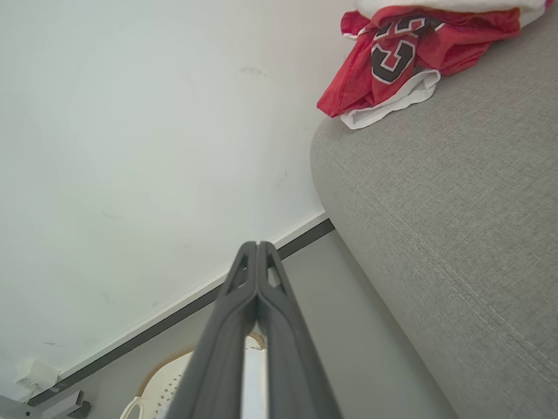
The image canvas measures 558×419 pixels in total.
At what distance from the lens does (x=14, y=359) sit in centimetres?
76.2

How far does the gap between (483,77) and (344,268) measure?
18.71 inches

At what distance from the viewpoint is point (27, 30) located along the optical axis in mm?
429

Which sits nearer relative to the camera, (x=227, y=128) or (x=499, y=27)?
(x=499, y=27)

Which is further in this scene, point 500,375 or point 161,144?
point 161,144

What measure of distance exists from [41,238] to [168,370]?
42.5 centimetres

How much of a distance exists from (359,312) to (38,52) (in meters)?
0.75

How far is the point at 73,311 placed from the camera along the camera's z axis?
2.366 ft

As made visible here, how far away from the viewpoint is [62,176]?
54.9cm

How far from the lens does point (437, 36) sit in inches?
10.51

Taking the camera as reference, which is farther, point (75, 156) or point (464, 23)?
point (75, 156)

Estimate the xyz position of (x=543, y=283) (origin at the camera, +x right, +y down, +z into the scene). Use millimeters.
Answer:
(150, 42, 159)

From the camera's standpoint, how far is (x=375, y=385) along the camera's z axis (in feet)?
1.49

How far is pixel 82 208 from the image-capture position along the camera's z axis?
59.1 cm

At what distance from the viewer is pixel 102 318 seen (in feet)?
2.48

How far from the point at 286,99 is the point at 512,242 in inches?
19.11

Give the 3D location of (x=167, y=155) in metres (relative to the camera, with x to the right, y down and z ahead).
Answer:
(-0.233, -0.113, 0.578)

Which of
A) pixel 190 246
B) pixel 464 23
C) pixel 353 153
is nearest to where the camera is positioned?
pixel 464 23

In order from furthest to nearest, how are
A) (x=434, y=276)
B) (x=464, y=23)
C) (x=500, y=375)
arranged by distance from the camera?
1. (x=464, y=23)
2. (x=434, y=276)
3. (x=500, y=375)

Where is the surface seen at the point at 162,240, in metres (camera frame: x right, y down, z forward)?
(-0.290, 0.075, 0.675)

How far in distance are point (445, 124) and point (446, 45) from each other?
0.232ft

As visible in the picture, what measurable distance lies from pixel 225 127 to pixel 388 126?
1.149ft

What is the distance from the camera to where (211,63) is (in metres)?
0.52
